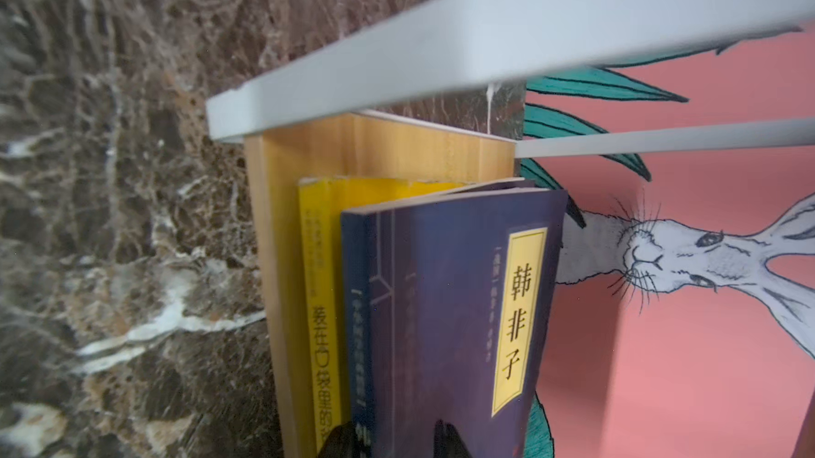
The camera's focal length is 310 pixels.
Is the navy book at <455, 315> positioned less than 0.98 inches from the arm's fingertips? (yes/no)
No
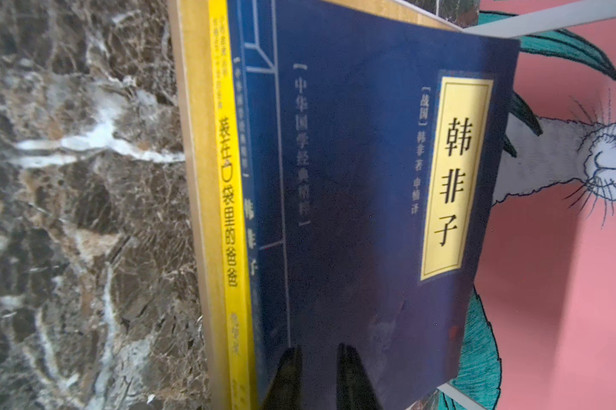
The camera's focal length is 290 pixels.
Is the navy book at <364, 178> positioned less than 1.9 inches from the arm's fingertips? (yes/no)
No
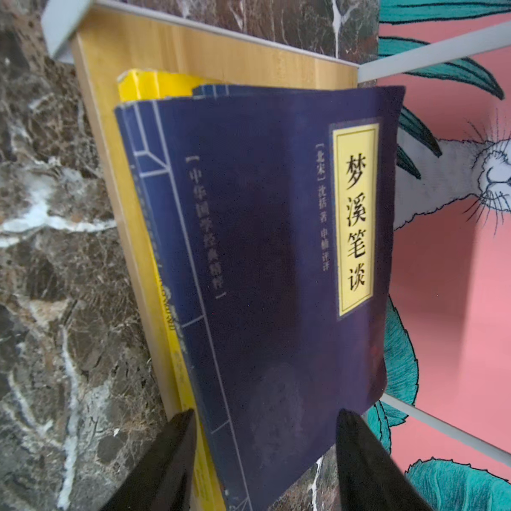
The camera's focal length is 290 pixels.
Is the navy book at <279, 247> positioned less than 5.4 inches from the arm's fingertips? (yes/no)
Yes
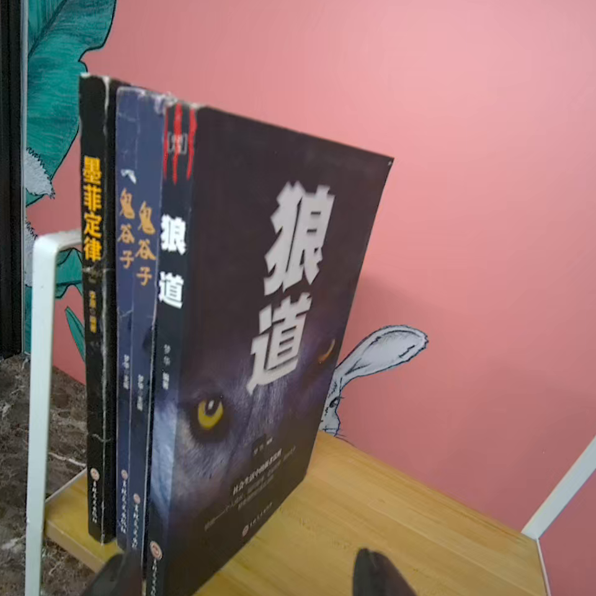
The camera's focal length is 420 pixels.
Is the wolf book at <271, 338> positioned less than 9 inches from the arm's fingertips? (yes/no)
Yes
